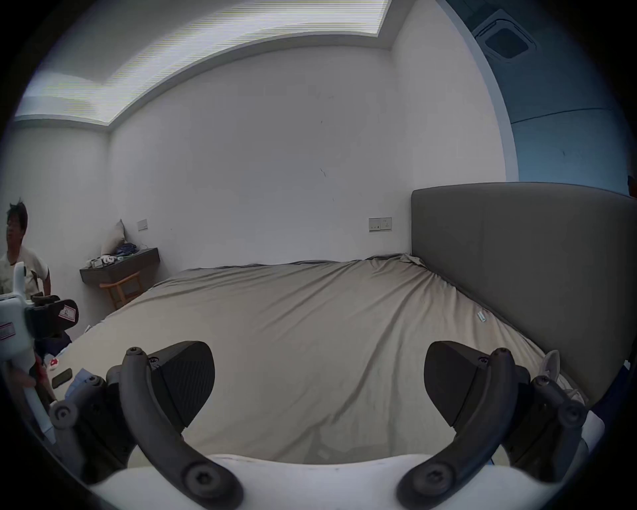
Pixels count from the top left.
Let me know the depth of pixel (319, 267). Answer in a sentence.
From where the picture was taken, pixel (319, 267) is about 1.272 m away.
how far away is pixel (174, 137) from the camera in this shot
Answer in a sentence.
The depth of pixel (174, 137) is 1.119 m.
Which is farther away in this picture, pixel (224, 400) or pixel (300, 348)? Answer in a sentence.
Of pixel (224, 400) and pixel (300, 348), the camera is farther from pixel (300, 348).
